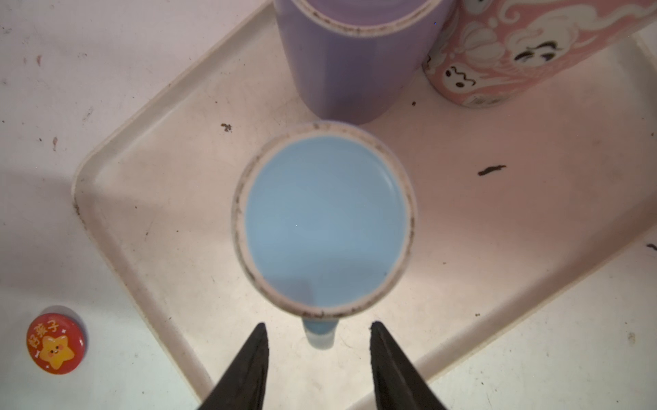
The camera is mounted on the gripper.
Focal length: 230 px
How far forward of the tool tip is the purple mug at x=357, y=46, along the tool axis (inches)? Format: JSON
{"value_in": 1.7}
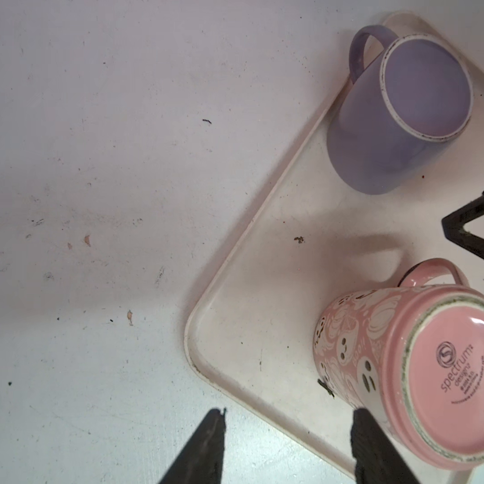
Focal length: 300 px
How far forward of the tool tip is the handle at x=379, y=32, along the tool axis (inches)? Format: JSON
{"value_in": 8.5}
